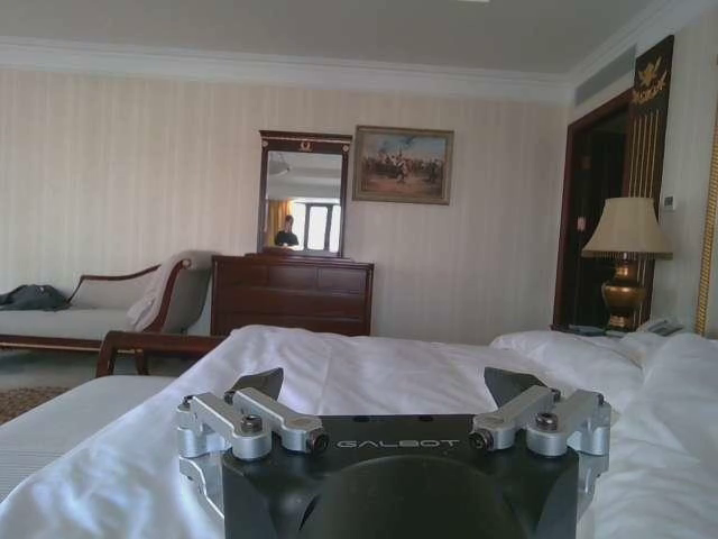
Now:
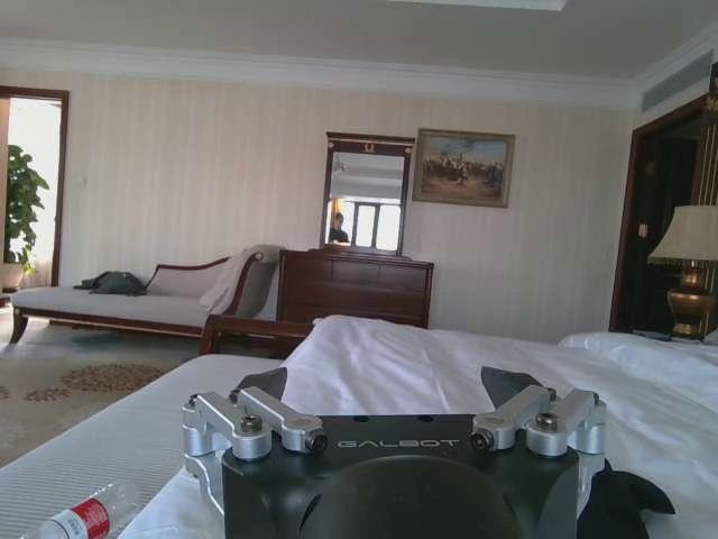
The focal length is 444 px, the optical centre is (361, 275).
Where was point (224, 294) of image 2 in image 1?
[151, 305]
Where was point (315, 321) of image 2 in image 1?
[232, 332]
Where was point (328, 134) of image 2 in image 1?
[261, 132]
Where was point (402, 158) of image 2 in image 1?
[340, 157]
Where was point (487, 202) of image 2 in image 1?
[428, 200]
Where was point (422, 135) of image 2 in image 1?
[360, 132]
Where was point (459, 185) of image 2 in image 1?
[399, 183]
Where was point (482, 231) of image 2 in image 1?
[425, 230]
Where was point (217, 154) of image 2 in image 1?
[143, 155]
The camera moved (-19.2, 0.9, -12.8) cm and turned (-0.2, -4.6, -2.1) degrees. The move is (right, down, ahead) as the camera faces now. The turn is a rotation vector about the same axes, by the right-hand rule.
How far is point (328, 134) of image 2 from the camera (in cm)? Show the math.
In image 1: (261, 132)
Lens distortion: small
Corrected for the turn = (261, 132) rotated by (0.2, 4.6, 2.1) degrees = (303, 129)
Shift in x = 303 − 328 = -25 px
Pixels from centre = 303 − 361 = -58 px
Depth = (focal length × move right − pixels from centre × move ahead) ÷ shift = (444 × (-19.2) − (-58) × (-12.8)) ÷ (-25) = (-8524.8 − 742.4) ÷ (-25) = -9267.2 ÷ (-25) = 370.7 cm
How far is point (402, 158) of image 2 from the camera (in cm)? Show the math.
In image 1: (340, 157)
Lens distortion: small
Corrected for the turn = (340, 157) rotated by (0.2, 4.6, 2.1) degrees = (380, 155)
Shift in x = 380 − 402 = -22 px
Pixels from centre = 380 − 361 = 19 px
Depth = (focal length × move right − pixels from centre × move ahead) ÷ shift = (444 × (-19.2) − 19 × (-12.8)) ÷ (-22) = (-8524.8 − (-243.2)) ÷ (-22) = -8281.6 ÷ (-22) = 376.4 cm
